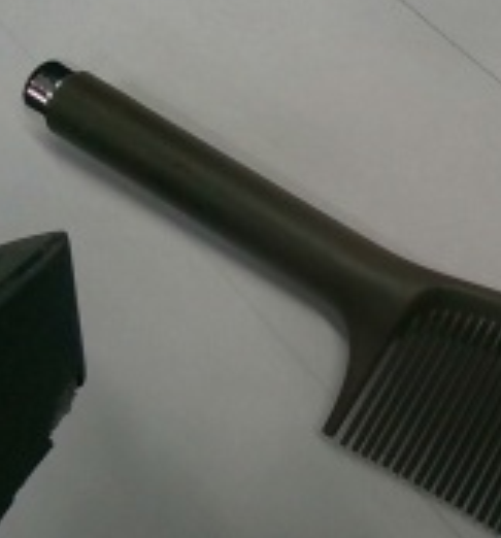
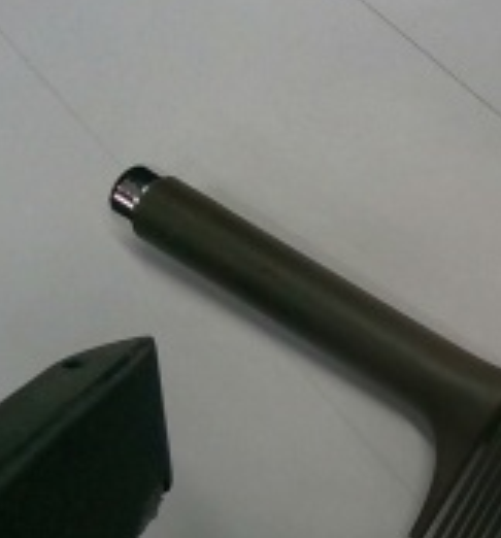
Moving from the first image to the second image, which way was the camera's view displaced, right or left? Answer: left
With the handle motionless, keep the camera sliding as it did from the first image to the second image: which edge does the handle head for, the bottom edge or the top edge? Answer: the bottom edge
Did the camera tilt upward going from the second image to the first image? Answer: no
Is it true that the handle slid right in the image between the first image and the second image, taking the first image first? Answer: yes
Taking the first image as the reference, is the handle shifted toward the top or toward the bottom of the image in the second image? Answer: toward the bottom
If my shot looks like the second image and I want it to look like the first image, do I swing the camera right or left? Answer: right
